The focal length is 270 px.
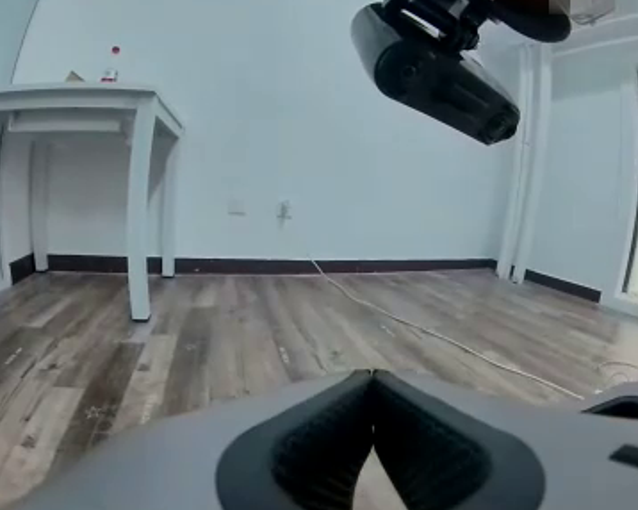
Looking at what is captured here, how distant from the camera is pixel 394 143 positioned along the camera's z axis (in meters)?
1.594

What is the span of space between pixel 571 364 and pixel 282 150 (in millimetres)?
1639

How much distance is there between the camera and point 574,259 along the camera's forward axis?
55.39 inches

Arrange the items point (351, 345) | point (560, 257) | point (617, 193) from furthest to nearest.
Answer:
point (560, 257), point (617, 193), point (351, 345)

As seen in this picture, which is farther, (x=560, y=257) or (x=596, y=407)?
(x=560, y=257)

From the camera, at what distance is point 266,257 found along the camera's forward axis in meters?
1.540

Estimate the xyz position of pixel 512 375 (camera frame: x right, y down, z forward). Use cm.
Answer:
(57.7, 38.8, 66.6)

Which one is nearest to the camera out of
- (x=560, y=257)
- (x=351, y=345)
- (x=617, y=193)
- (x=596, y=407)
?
(x=596, y=407)

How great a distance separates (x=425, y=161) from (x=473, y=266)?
1.027 metres

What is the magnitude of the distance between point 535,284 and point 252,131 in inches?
87.95

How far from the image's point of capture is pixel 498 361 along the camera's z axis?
75.1 cm

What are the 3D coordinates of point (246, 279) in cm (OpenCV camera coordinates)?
(-38.1, 12.8, 143.2)

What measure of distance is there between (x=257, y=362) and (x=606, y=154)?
7.704ft

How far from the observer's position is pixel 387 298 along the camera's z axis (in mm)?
1298

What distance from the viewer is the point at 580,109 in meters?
1.245

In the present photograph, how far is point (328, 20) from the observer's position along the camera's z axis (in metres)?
1.283

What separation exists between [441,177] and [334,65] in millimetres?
1059

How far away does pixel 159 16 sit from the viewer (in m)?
1.035

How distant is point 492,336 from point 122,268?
1.778 meters

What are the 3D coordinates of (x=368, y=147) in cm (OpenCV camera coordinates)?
(28.8, -66.3, 155.3)

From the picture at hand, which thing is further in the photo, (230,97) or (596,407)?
(230,97)

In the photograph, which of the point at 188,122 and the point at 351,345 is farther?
the point at 188,122

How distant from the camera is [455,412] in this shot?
0.231 feet
